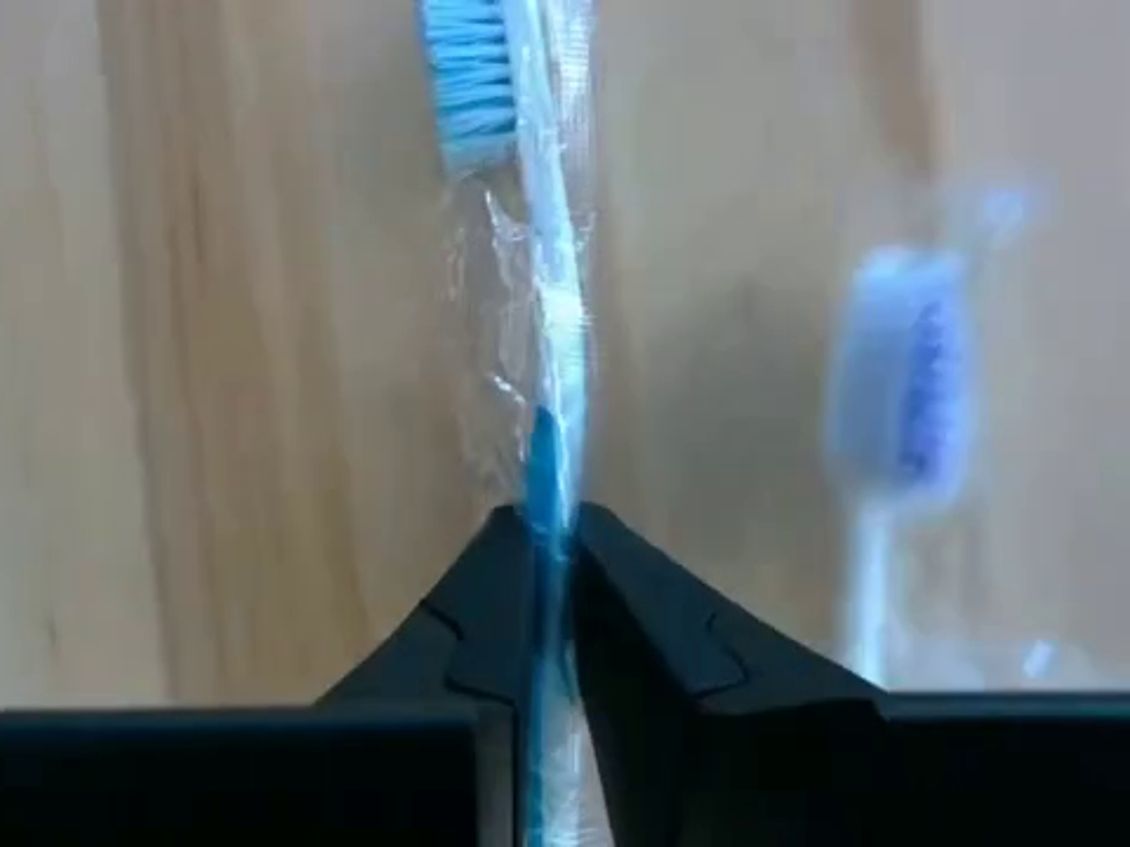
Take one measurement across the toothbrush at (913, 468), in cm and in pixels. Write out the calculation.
Physical size: about 1.8 cm
Endpoints: (830, 462), (966, 472)
Apparent size = sqrt((966 - 830)^2 + (472 - 462)^2) = 136 px
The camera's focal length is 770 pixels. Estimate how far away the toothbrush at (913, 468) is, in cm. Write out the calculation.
Distance = focal length * physical size / apparent size = 770 * 1.8 / 136 = 10.2 cm
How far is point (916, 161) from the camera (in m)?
0.107
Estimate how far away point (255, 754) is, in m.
0.034
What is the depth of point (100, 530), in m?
0.121
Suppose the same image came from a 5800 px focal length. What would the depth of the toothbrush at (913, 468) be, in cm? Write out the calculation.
Distance = focal length * physical size / apparent size = 5800 * 1.8 / 136 = 76.8 cm
